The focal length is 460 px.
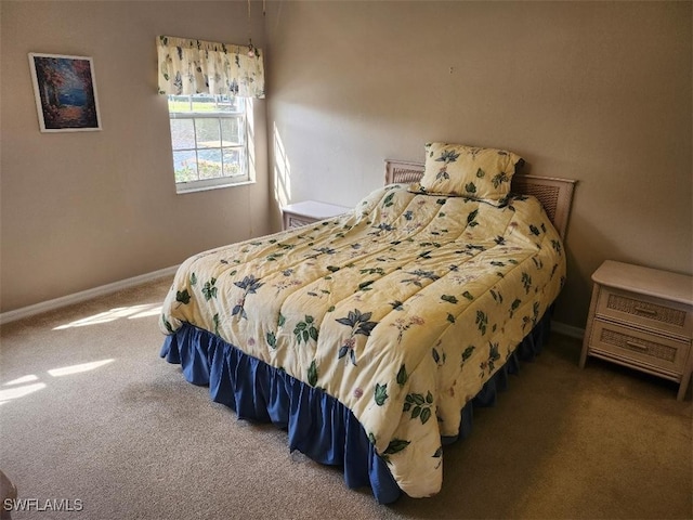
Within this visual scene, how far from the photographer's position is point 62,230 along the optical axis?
3.13m

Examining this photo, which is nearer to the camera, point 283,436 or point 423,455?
point 423,455

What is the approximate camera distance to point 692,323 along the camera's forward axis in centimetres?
223

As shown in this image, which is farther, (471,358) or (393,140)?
(393,140)

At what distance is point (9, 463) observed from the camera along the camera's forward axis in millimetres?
1852

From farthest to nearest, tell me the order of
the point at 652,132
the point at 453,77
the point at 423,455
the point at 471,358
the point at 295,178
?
the point at 295,178
the point at 453,77
the point at 652,132
the point at 471,358
the point at 423,455

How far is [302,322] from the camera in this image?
182cm

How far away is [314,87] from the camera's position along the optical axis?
3.86 m

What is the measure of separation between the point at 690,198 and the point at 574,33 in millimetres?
1131

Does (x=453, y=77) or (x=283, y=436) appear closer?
(x=283, y=436)

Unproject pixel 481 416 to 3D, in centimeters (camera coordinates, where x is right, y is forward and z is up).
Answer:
(65, 221, -75)

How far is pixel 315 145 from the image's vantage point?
157 inches

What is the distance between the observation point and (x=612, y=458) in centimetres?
197

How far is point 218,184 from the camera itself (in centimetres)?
407

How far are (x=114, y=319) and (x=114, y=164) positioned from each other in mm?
1116

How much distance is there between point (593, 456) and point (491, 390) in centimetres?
49

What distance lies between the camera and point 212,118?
3.91 metres

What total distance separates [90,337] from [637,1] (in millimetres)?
3645

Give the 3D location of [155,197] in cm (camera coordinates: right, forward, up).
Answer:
(-150, 360, 49)

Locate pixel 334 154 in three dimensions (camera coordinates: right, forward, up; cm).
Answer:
(-11, 389, 90)

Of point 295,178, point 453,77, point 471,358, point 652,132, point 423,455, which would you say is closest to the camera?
point 423,455

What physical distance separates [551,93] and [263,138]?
2532 mm

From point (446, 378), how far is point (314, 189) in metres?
2.71
